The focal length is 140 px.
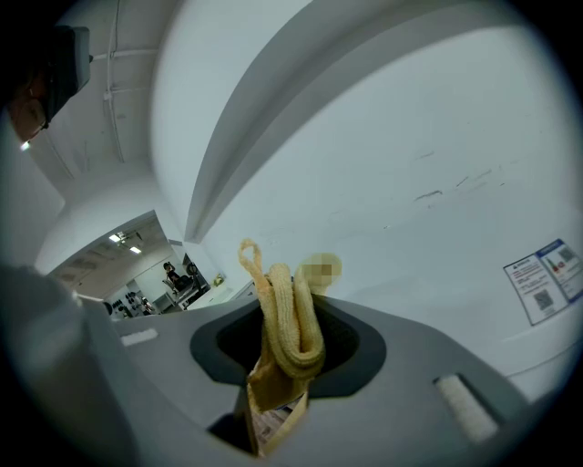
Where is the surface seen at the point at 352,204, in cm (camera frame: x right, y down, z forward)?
(19.5, -8.1, 41.4)

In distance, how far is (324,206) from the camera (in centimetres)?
47.4

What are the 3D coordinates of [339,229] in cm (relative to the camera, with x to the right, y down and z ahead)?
(17.0, -0.3, 47.8)

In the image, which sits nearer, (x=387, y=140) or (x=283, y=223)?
(x=387, y=140)

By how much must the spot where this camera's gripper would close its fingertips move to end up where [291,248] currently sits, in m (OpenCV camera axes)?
(0.003, 0.038, 0.568)

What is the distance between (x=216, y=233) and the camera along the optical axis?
1.21 metres

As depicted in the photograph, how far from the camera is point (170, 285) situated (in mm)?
3847

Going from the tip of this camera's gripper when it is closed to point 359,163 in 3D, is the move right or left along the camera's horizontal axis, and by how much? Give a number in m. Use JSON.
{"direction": "right", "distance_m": 0.200}

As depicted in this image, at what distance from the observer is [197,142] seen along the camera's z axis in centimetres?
46.5

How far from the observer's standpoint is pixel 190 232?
57.56 inches

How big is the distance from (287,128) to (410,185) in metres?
0.43

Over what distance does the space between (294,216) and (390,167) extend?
0.39 m

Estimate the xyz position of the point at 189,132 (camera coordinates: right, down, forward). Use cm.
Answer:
(-47.9, -45.4, 47.2)

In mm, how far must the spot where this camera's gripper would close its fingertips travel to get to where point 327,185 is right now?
405

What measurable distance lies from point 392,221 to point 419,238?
0.10 m

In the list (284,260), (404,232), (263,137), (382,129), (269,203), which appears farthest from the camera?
(284,260)

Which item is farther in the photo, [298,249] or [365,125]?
[298,249]

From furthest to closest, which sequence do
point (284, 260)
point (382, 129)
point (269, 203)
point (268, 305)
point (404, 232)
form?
point (284, 260)
point (269, 203)
point (404, 232)
point (382, 129)
point (268, 305)

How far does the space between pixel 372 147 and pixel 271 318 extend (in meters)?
0.43

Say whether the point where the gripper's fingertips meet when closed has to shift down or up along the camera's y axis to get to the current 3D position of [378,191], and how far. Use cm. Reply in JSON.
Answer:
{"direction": "up", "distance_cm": 16.5}

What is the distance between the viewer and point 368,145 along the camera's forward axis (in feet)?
1.02

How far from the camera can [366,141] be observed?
1.016ft

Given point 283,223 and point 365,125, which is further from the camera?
point 283,223

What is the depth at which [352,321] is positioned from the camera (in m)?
0.06

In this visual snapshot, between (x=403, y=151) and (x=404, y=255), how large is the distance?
314mm

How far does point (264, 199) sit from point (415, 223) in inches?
23.30

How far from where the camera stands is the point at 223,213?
0.94 meters
